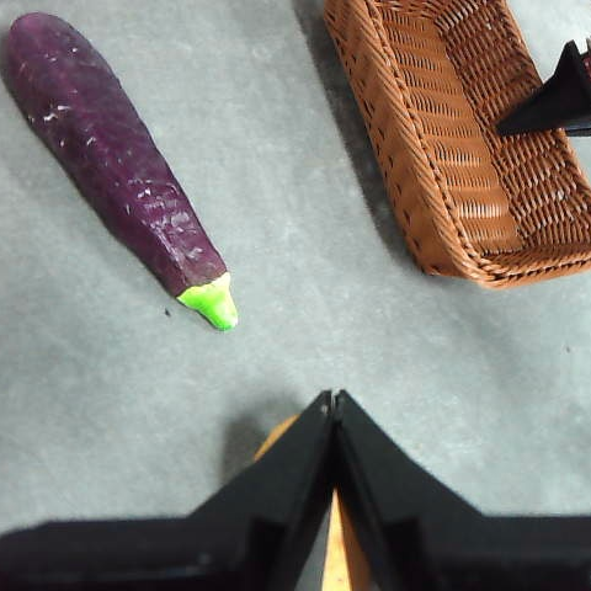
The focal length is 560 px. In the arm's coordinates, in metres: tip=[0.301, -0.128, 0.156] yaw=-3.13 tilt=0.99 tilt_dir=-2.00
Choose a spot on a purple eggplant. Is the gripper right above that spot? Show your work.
Purple eggplant: pixel (116, 159)
Where the gripper would land: (149, 495)
Gap right in the image ≈ -0.047 m
Gap up in the image ≈ 0.135 m
Image right, in the arm's axes = (cos(yaw), sin(yaw)) = (cos(-3.13), sin(-3.13)) = (-1.000, -0.012)
Image up, in the arm's axes = (-sin(yaw), cos(yaw)) = (0.012, -1.000)
Move = gap right × image right + gap up × image up = -0.047 × (-1.000, -0.012) + 0.135 × (0.012, -1.000) = (0.049, -0.134) m
Target = tip + move = (0.301, -0.128) + (0.049, -0.134) = (0.350, -0.262) m
Distance to move = √(0.049² + (-0.134)²) = 0.143 m
Lined up (within 0.02 m)? 0.143 ≥ 0.02, so no
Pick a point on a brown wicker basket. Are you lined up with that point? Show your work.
Brown wicker basket: pixel (472, 147)
Where the gripper would land: (149, 495)
Gap right in the image ≈ 0.229 m
Gap up in the image ≈ 0.305 m
Image right, in the arm's axes = (cos(yaw), sin(yaw)) = (cos(-3.13), sin(-3.13)) = (-1.000, -0.012)
Image up, in the arm's axes = (-sin(yaw), cos(yaw)) = (0.012, -1.000)
Move = gap right × image right + gap up × image up = 0.229 × (-1.000, -0.012) + 0.305 × (0.012, -1.000) = (-0.225, -0.308) m
Target = tip + move = (0.301, -0.128) + (-0.225, -0.308) = (0.076, -0.436) m
Distance to move = √((-0.225)² + (-0.308)²) = 0.381 m
Lined up (within 0.02 m)? 0.381 ≥ 0.02, so no
